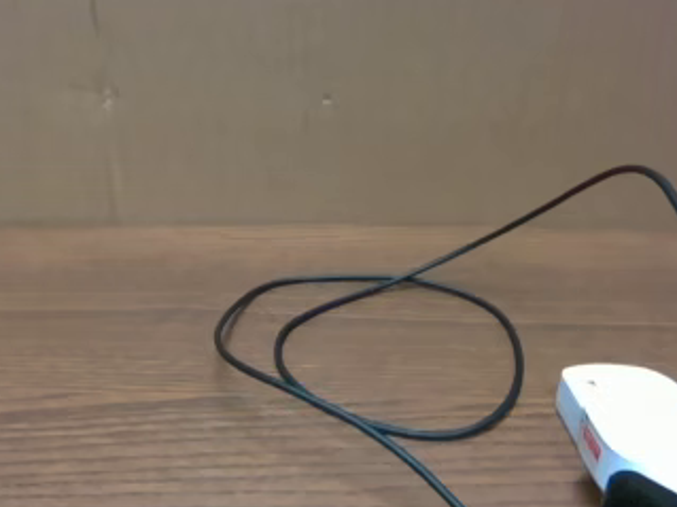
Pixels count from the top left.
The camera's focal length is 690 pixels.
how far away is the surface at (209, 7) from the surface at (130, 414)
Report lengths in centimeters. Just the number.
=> 34.3
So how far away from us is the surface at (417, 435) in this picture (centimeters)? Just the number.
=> 38.1
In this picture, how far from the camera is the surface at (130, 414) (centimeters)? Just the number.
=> 38.5
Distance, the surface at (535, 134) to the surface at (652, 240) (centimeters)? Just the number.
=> 13.6
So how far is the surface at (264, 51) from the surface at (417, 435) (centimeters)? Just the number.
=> 34.8
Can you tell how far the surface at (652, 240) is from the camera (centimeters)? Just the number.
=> 62.3
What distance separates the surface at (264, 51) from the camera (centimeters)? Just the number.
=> 57.5
